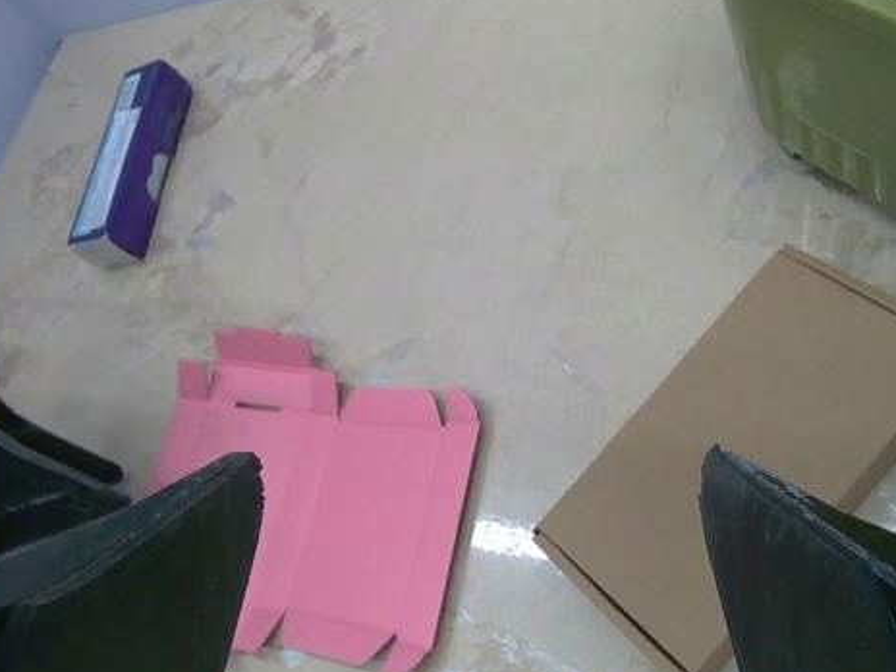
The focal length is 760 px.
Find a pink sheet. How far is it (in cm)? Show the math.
Location: (367, 479)
Endpoints: (278, 625), (332, 376)
Span in the image = √((332 - 278)² + (625 - 376)²) = 255 px
Physical span ≈ 15.6 cm
Distance from the camera = focal length × physical span / span in the image = 760 × 15.6 / 255 = 46.5 cm
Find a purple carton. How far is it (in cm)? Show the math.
Location: (111, 234)
Endpoints: (99, 152), (166, 175)
Span in the image = √((166 - 99)² + (175 - 152)²) = 71 px
Physical span ≈ 5.7 cm
Distance from the camera = focal length × physical span / span in the image = 760 × 5.7 / 71 = 61.0 cm
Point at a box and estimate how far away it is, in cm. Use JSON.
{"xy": [819, 377], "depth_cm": 32.1}
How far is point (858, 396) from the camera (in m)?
0.312
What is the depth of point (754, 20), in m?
0.326
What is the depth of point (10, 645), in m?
0.070
